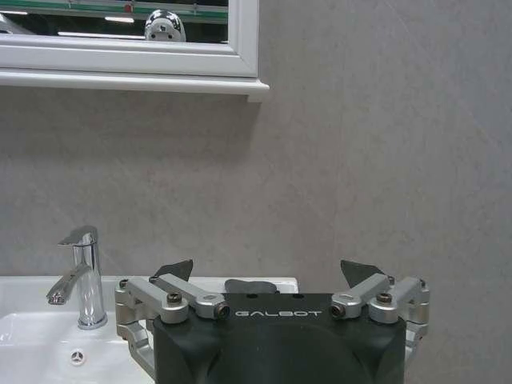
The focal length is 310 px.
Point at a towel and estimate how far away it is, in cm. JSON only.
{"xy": [246, 286], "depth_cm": 60.7}
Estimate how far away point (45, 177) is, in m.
0.606
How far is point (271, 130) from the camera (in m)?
0.619
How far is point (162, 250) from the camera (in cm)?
64.4
